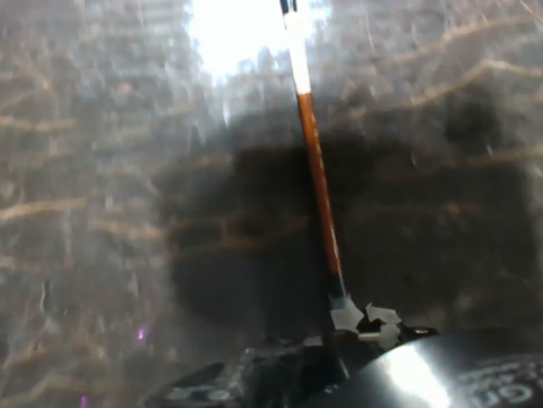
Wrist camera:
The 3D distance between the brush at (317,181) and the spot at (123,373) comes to 157 mm.
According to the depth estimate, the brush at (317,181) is 278 mm from the camera.
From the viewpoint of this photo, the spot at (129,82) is 263 mm away.
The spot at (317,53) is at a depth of 264 mm.
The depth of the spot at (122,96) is 264 mm.
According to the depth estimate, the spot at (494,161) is 281 mm from the camera.
